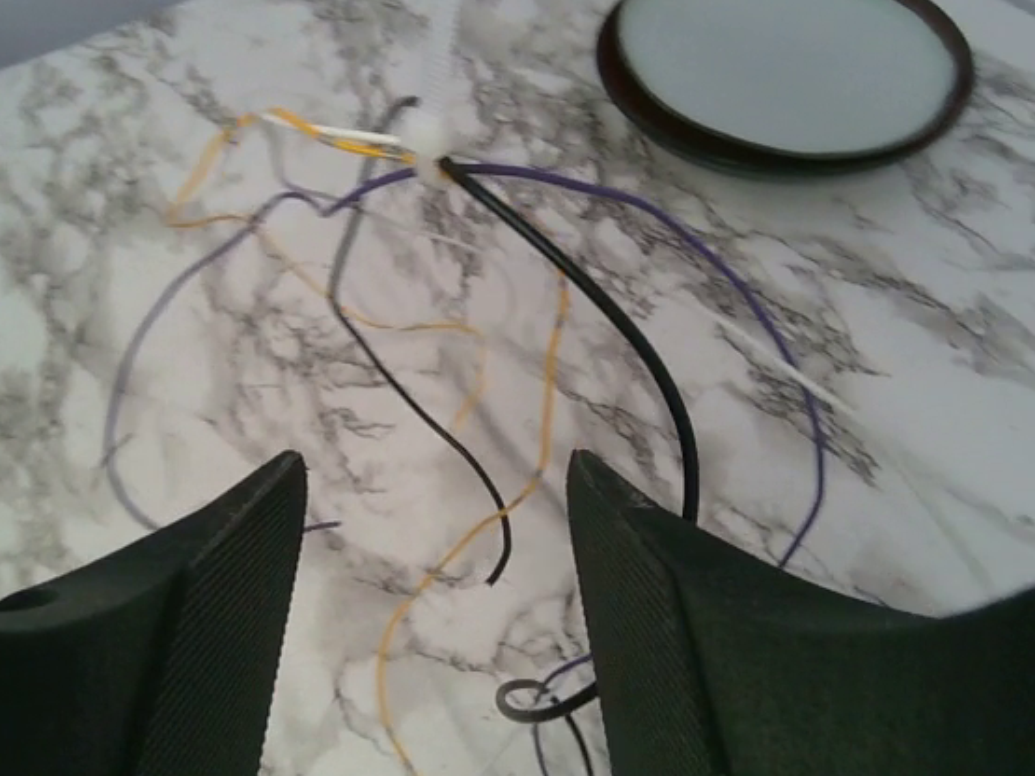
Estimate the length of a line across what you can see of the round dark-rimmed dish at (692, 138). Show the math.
Actual size ≈ 20.1 cm
Edges: (597, 65), (972, 65)
Size in the image = 972 - 597 = 375 px
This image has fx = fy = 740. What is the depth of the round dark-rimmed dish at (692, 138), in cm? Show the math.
Depth = focal length · actual size / size in the image = 740 · 20.1 / 375 = 39.7 cm
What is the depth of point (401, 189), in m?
0.422
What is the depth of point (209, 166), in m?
0.450
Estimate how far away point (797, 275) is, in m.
0.364
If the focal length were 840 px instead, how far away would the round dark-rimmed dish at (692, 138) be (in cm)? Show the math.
Depth = focal length · actual size / size in the image = 840 · 20.1 / 375 = 45.0 cm
